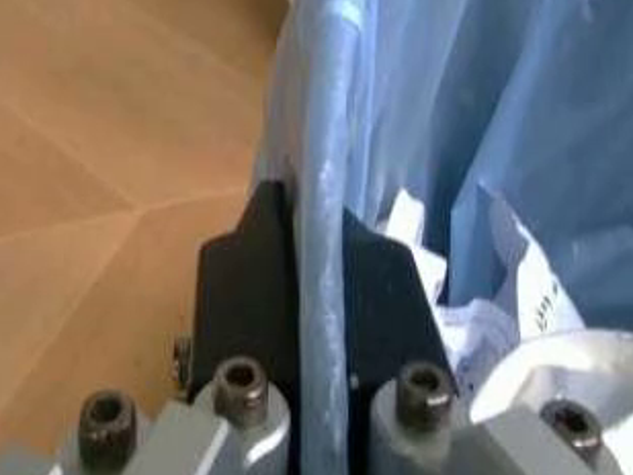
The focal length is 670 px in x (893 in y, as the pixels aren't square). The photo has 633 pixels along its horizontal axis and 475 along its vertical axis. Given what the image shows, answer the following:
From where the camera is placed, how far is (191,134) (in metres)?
0.58

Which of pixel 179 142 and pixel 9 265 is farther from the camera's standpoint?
pixel 179 142

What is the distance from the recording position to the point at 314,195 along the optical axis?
0.10 metres

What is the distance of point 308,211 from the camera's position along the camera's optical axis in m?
0.10

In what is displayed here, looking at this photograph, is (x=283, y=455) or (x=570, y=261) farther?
(x=570, y=261)

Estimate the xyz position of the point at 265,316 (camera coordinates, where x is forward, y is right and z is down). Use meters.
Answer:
(0.103, -0.008, 0.009)

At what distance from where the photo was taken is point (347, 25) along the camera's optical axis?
0.342 ft

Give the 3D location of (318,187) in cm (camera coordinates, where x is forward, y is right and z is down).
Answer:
(10.2, 0.0, -0.6)

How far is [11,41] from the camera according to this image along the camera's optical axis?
606 millimetres

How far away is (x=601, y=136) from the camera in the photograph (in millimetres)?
235

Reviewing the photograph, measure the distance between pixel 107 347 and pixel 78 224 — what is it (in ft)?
0.30

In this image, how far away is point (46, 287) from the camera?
49.5 centimetres

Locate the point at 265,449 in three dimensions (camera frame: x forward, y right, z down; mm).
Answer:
(88, -7, 21)

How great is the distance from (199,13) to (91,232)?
21.3 centimetres

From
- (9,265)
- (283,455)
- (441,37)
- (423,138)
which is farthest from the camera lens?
(9,265)

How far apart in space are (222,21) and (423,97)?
0.47 m

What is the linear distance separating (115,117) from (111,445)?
52.3 cm

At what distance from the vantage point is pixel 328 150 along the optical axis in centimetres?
10.2

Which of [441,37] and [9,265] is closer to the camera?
[441,37]

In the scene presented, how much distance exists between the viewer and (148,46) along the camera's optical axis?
0.62m

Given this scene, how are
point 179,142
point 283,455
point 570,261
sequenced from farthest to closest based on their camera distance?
point 179,142 > point 570,261 > point 283,455

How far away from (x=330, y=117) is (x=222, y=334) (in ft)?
0.10

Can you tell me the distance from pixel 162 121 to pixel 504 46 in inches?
16.24
